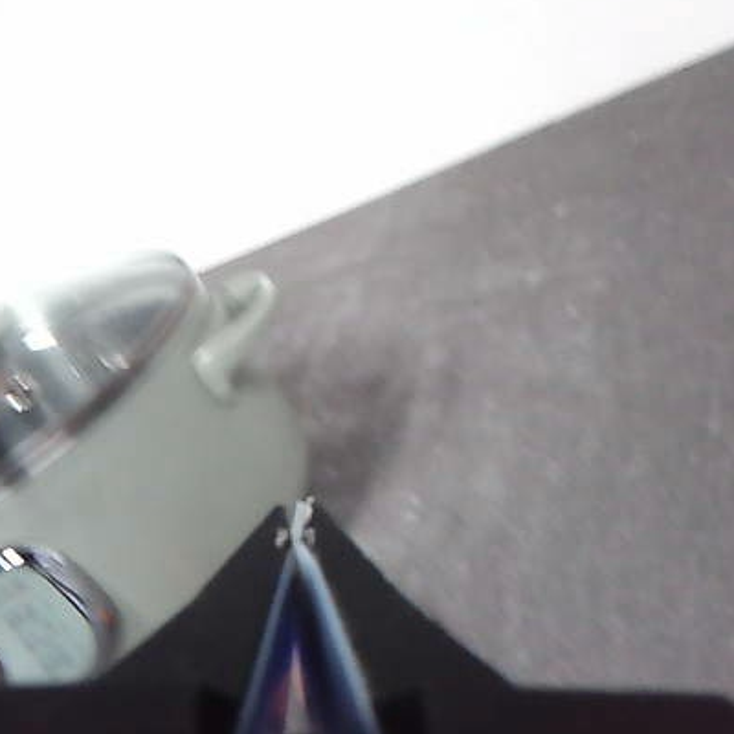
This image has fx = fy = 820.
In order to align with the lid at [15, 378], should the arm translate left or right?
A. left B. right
A
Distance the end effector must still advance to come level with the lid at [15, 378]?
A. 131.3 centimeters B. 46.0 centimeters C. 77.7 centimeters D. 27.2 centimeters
D
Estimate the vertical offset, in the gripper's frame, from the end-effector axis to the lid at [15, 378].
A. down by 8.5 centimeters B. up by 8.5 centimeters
A
